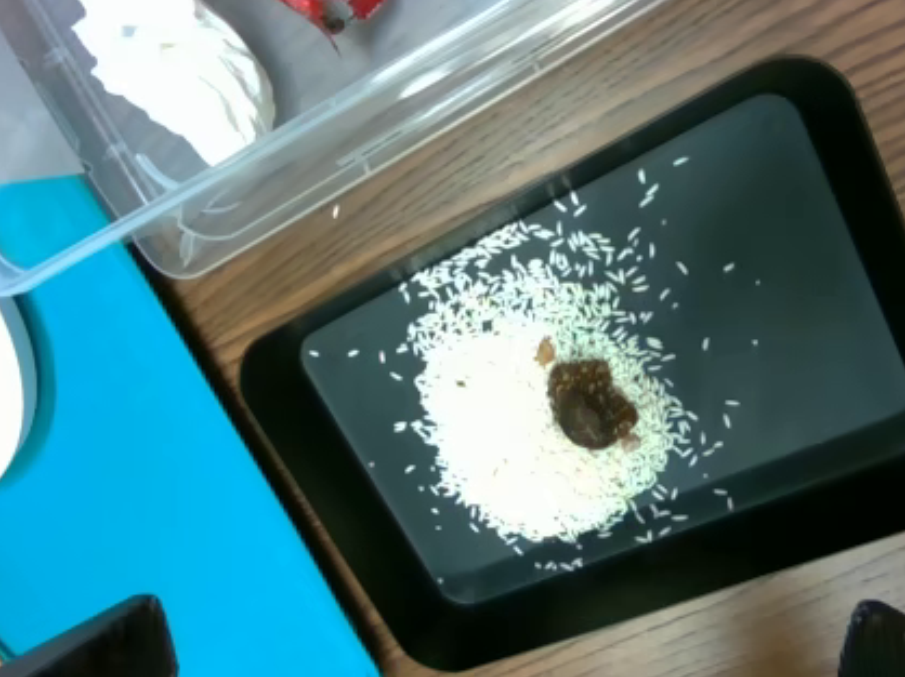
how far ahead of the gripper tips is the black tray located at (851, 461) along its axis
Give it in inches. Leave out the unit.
7.8
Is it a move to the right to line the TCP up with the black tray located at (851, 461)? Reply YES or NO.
YES
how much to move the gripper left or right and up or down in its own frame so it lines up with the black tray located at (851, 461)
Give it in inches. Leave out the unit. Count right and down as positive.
(6.1, 3.6)
